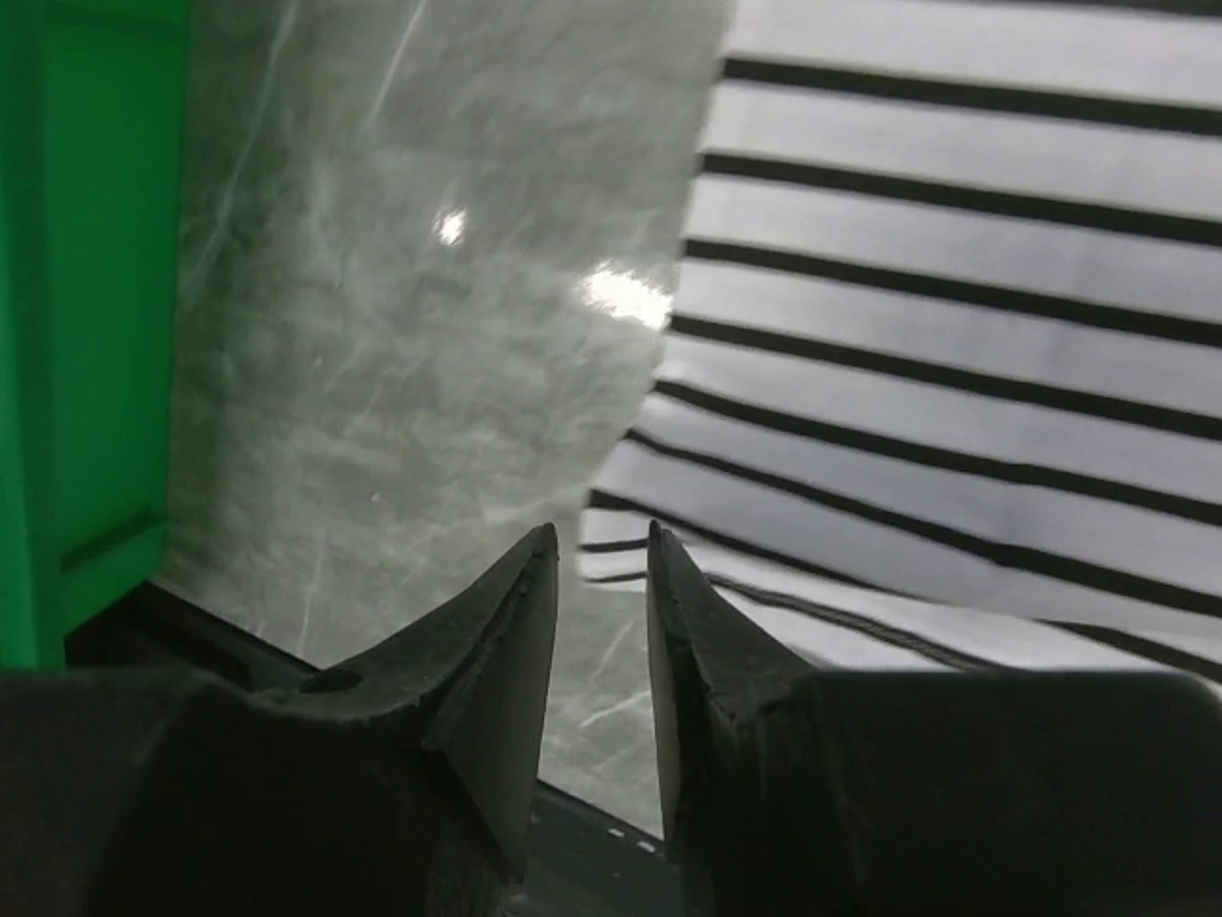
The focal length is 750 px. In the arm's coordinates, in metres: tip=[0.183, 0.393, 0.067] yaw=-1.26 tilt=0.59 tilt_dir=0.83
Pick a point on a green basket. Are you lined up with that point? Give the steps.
Green basket: at (90, 67)
Spot straight below the gripper: (673, 455)
Offset right in the image ~ -0.126 m
Offset up in the image ~ 0.093 m
Image right, in the arm's axes = (cos(yaw), sin(yaw)) = (cos(-1.26), sin(-1.26)) = (0.306, -0.952)
Image up, in the arm's axes = (-sin(yaw), cos(yaw)) = (0.952, 0.306)
Move = offset right * image right + offset up * image up = -0.126 * (0.306, -0.952) + 0.093 * (0.952, 0.306) = (0.050, 0.148) m
Goal = tip + move = (0.183, 0.393) + (0.050, 0.148) = (0.233, 0.541) m
Length of the move = sqrt(0.050**2 + 0.148**2) = 0.156 m
Lined up (within 0.02 m)? 0.156 >= 0.02, so no
